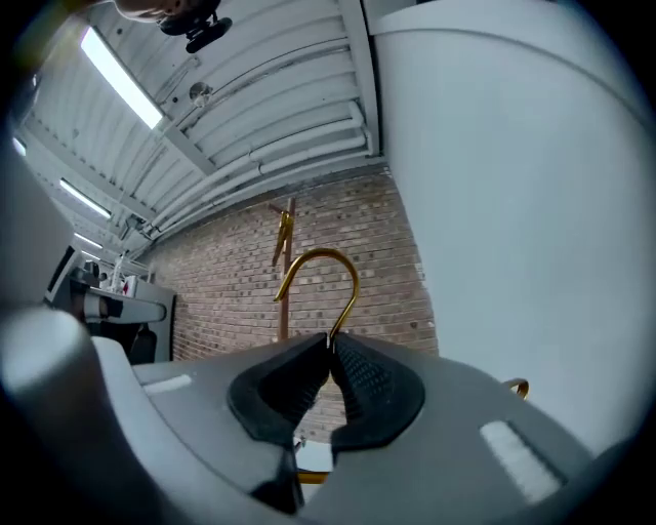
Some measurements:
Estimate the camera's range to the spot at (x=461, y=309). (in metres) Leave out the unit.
0.461
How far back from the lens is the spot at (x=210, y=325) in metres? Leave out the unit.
1.089
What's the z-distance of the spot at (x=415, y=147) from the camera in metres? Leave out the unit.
0.599
